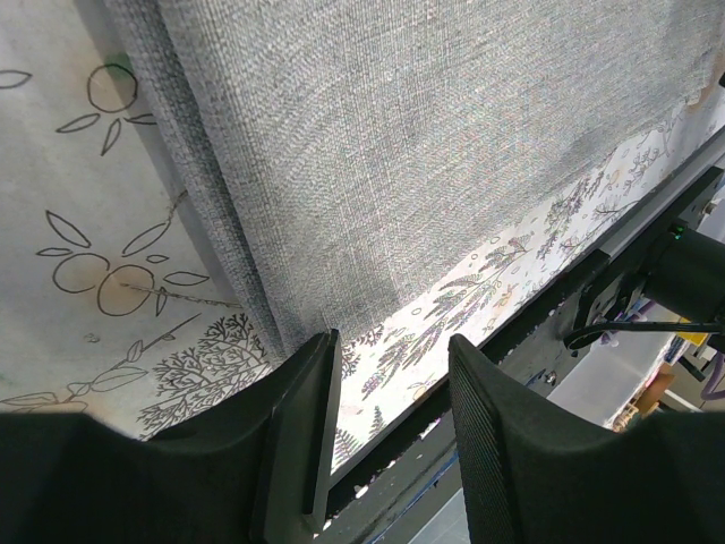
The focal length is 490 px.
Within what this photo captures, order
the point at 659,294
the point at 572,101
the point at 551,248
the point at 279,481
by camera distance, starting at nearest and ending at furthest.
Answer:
the point at 279,481, the point at 572,101, the point at 551,248, the point at 659,294

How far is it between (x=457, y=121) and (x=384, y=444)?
0.162 meters

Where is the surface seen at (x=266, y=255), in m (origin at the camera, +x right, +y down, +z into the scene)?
(-0.023, -0.004, 0.123)

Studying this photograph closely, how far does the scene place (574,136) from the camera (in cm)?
20.3

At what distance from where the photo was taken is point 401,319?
0.616 feet

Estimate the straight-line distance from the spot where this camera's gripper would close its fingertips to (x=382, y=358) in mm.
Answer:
47

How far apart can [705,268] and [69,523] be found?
1.304 ft

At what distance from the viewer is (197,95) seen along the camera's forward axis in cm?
9.6

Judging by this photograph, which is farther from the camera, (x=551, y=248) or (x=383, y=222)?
(x=551, y=248)

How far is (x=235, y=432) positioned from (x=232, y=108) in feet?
0.209

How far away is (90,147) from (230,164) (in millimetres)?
27

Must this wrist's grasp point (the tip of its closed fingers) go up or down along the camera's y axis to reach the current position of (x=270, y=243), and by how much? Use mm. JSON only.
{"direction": "up", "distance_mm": 27}

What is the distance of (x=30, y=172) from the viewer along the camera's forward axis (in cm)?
8.6

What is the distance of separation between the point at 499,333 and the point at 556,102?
5.69 inches

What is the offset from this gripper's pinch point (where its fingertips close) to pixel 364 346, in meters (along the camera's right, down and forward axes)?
(-0.008, 0.007, 0.031)

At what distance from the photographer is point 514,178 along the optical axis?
18.7 centimetres

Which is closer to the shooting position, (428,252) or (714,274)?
(428,252)

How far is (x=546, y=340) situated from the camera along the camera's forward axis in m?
0.318

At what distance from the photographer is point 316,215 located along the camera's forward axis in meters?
0.129

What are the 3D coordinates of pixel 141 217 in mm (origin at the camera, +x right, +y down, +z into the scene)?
(-45, -11, 103)

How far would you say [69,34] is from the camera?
80 mm

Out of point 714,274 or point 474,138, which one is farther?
point 714,274

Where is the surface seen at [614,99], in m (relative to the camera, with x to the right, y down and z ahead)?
(0.113, -0.077, 0.210)

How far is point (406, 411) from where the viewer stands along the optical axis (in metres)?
0.240

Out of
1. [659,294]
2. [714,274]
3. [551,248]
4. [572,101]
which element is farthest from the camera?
[659,294]

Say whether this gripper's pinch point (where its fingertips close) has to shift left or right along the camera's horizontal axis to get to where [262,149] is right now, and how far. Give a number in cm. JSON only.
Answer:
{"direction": "left", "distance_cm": 3.1}

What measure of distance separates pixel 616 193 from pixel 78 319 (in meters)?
0.276
